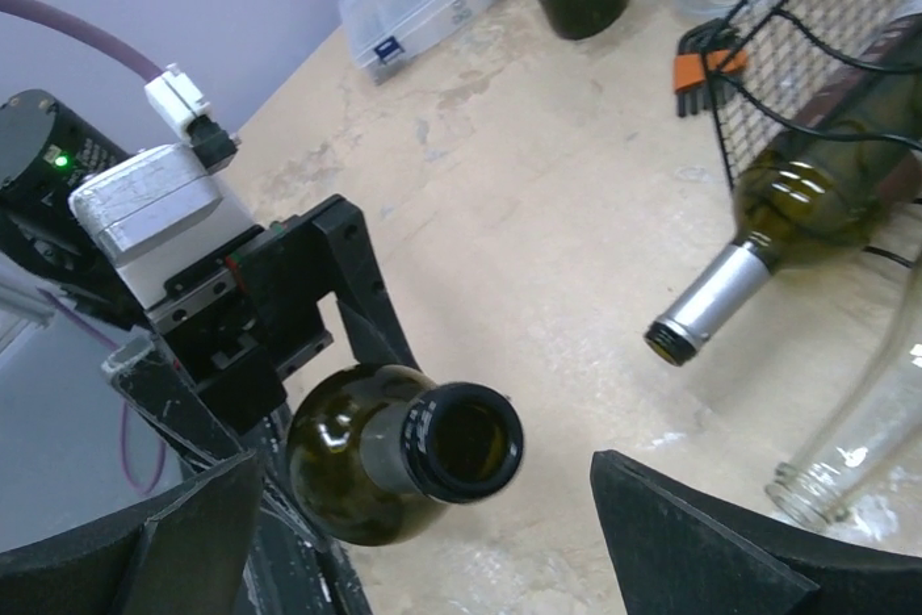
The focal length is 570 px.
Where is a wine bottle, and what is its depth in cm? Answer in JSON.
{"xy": [403, 446], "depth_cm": 13.6}
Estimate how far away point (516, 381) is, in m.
0.41
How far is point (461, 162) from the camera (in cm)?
53.1
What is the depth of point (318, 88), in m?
0.71
